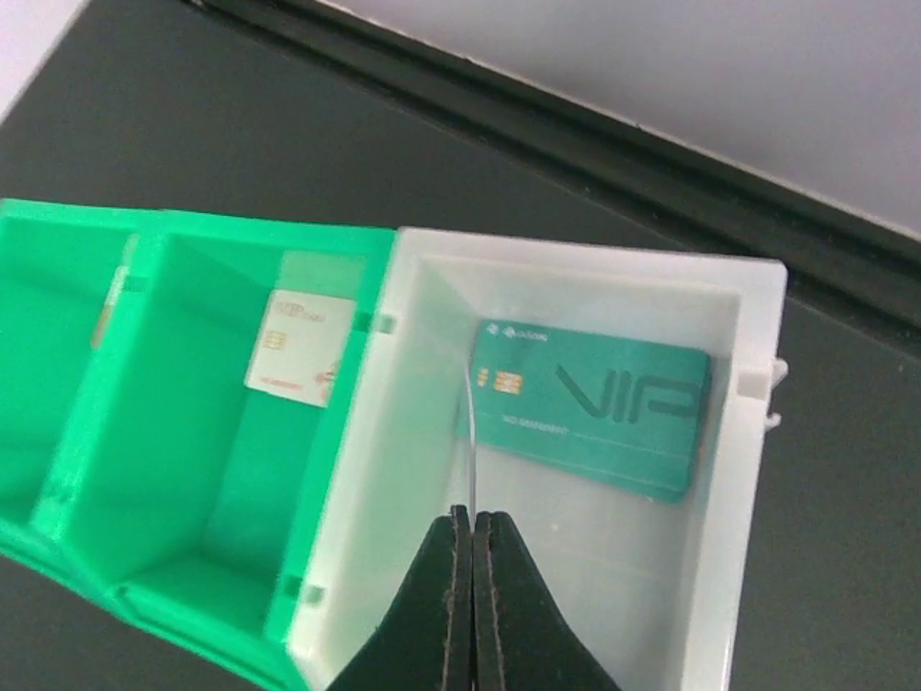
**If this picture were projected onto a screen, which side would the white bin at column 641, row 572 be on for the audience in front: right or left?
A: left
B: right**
B

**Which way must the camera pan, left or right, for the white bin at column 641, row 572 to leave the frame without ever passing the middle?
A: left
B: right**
A

